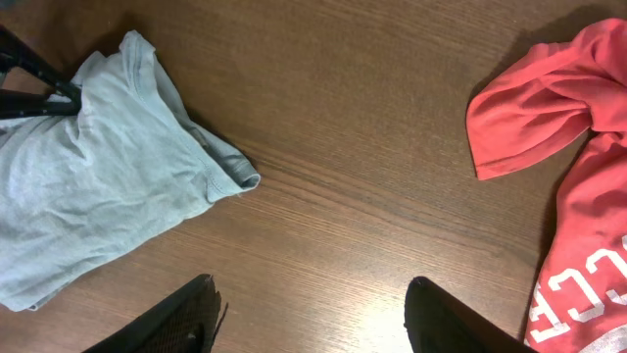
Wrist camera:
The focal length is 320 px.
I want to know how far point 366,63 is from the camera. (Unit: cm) 29.8 cm
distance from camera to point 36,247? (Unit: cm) 29.0 cm
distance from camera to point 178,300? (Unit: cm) 7.3 cm
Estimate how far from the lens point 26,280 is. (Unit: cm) 29.4 cm
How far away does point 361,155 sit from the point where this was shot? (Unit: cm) 30.6 cm
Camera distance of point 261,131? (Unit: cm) 30.2 cm
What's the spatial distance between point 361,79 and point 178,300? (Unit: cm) 26.7 cm
